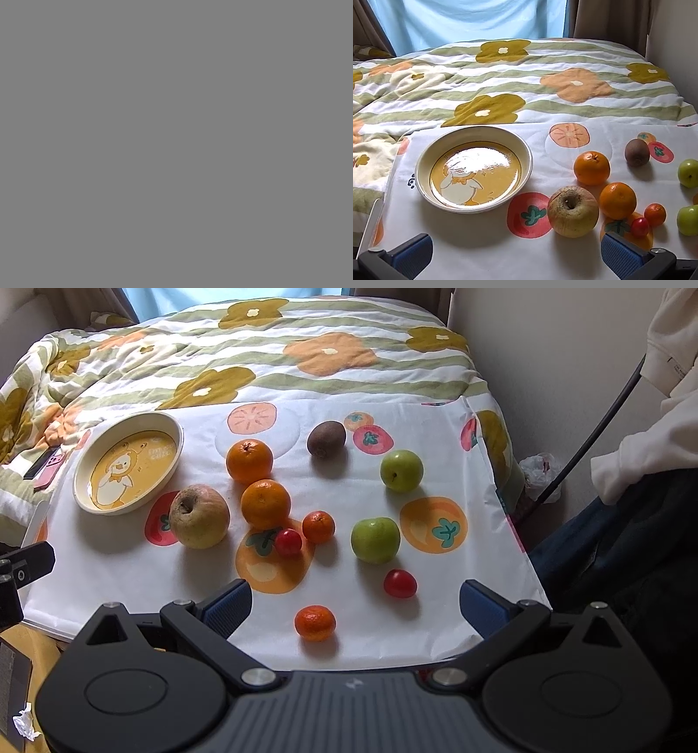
> does the surface at (505,103) sit closer to the lens than the white fruit-print cloth at (485,248) does
nope
> does the wrinkled yellow apple at (573,211) sit closer to the lens than the flowered quilt at (485,87) does
yep
> does the surface at (556,28) sit closer to the lens than the kiwi at (637,152) does
nope
> does the surface at (616,33) sit closer to the lens than the surface at (582,88) does
nope
> does the surface at (616,45) sit closer to the lens than the surface at (406,91) does
nope
> Looking at this photo, what's the depth of the surface at (614,50)?
134.2 centimetres
> How far is the surface at (616,45) to the kiwi at (637,152)?
119.7 centimetres
